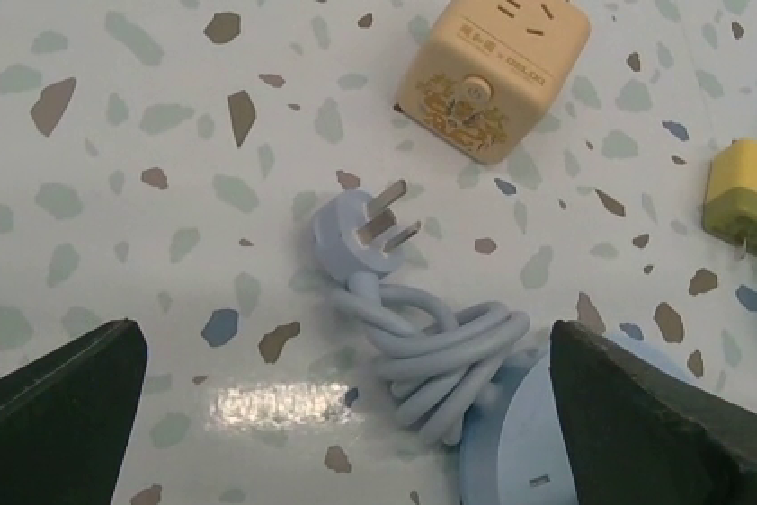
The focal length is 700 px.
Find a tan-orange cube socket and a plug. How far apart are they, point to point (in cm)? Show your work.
Tan-orange cube socket: at (493, 63), depth ≈ 27.0 cm
Plug: at (358, 238), depth ≈ 26.3 cm
Offset in the image plane ≈ 8.4 cm
Depth offset = 27.0 − 26.3 = 0.7 cm
Straight-line distance = √(offset in the image plane² + depth offset²) = √(8.4² + 0.7²) = 8.4 cm
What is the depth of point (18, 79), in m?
0.28
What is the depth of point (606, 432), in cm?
11.2
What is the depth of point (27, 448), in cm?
9.9
